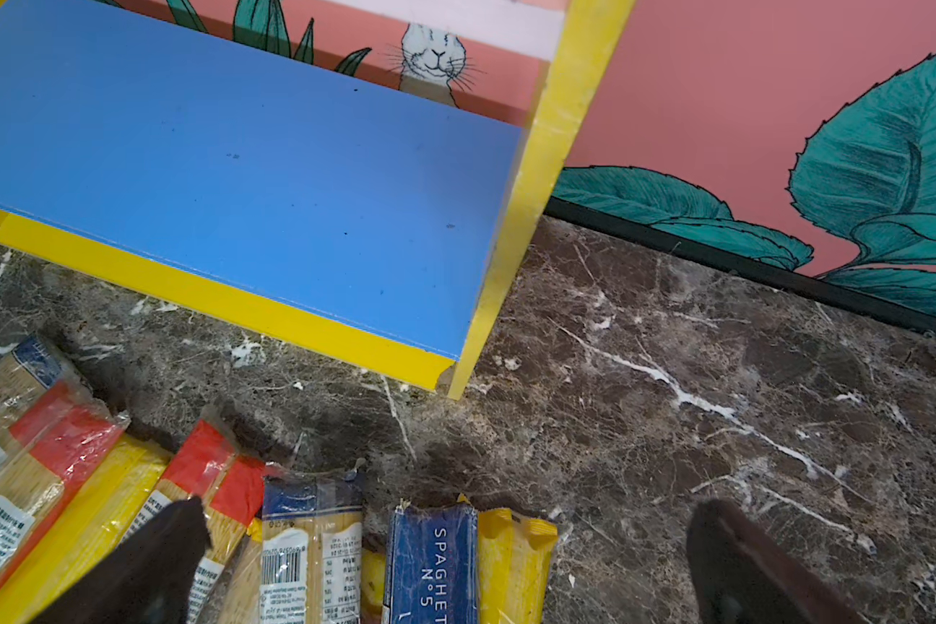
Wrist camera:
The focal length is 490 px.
Determine whether the yellow packet at (515, 538) is within 17cm of the end-effector fingertips.

no

